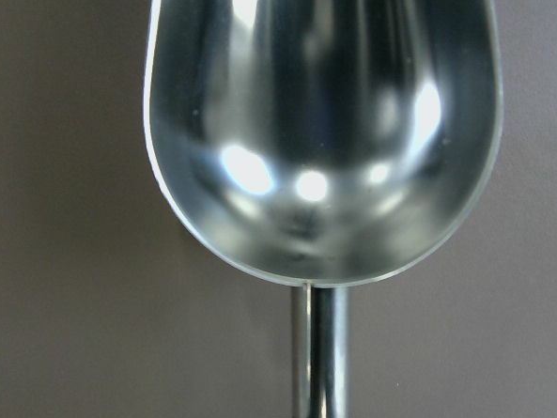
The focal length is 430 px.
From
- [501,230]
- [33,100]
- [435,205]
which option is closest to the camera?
[435,205]

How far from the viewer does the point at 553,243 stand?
193 millimetres

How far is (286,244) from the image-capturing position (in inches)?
5.11

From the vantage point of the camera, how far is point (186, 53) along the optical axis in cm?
13.1

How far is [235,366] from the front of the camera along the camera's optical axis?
0.200m

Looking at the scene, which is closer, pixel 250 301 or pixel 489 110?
pixel 489 110

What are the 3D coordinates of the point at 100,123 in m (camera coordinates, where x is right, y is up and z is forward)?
(-0.070, 0.033, 0.170)

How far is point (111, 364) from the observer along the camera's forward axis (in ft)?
0.646

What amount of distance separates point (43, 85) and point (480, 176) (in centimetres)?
16.1

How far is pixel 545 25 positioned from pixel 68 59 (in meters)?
0.184

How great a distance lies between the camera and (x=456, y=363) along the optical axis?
20.6cm

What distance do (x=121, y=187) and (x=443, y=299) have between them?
14.9 centimetres

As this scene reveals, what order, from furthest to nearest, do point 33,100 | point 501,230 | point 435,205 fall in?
point 501,230 > point 33,100 > point 435,205

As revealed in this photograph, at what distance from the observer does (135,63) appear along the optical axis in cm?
16.5

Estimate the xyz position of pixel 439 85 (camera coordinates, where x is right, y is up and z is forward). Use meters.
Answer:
(0.051, 0.039, 0.136)

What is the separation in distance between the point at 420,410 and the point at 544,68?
16.4cm

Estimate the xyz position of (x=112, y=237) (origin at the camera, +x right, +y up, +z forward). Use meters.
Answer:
(-0.069, -0.012, 0.182)

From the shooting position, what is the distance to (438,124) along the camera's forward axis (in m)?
0.137

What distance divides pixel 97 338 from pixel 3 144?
0.296ft

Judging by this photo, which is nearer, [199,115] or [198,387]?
[199,115]

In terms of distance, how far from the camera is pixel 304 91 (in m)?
0.134

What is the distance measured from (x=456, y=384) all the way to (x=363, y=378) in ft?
0.151

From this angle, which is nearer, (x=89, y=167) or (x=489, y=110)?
(x=489, y=110)
